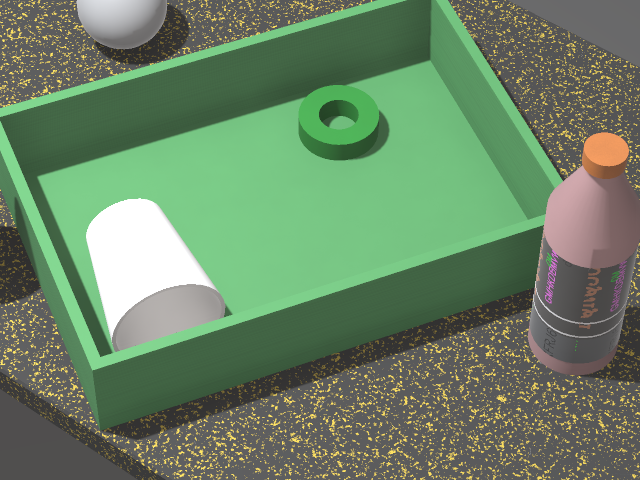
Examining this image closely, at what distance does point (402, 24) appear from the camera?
5.519 feet

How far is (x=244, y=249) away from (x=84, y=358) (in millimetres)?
192

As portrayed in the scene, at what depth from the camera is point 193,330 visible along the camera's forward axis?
1453 mm

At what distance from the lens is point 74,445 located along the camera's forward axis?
224.6 cm

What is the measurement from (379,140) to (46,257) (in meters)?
0.313

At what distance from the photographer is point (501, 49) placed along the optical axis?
173.3 cm

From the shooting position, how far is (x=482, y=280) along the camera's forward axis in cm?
153.9

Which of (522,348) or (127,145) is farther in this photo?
(127,145)

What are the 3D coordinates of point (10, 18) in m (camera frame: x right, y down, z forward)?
(-0.262, -0.187, 1.750)

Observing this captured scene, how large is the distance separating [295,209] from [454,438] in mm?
241

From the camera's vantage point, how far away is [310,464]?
4.832 feet

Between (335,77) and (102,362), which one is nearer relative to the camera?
(102,362)

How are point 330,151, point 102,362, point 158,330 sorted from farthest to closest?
point 330,151
point 158,330
point 102,362

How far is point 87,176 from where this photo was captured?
1637mm

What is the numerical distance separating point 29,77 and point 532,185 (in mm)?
432

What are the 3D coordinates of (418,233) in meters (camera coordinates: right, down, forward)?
(0.076, -0.005, 1.603)

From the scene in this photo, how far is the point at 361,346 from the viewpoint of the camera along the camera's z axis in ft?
5.047
